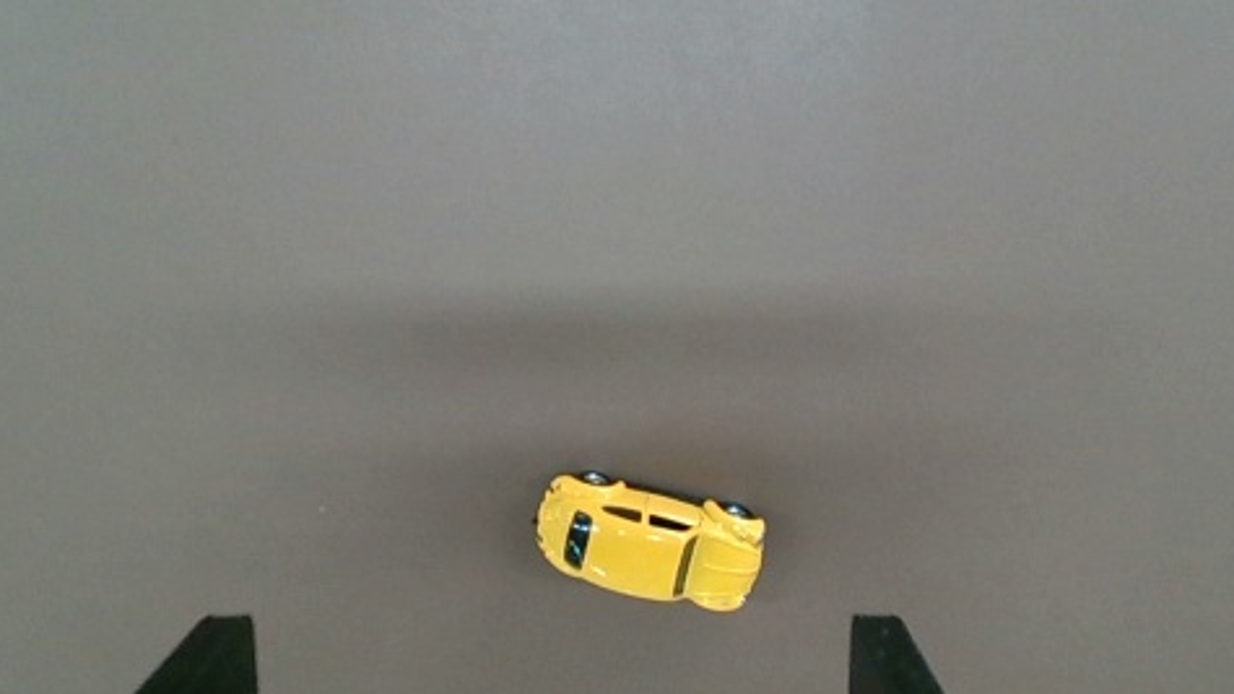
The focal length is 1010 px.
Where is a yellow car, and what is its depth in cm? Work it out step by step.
Location: (637, 541)
Edge pixels: (536, 515), (759, 567)
Apparent size = √((759 - 536)² + (567 - 515)²) = 229 px
Real size ≈ 10.4 cm
Distance = focal length · real size / apparent size = 1010 · 10.4 / 229 = 45.9 cm
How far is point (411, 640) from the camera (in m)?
0.49
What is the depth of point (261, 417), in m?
0.48
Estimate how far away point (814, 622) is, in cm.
48.7
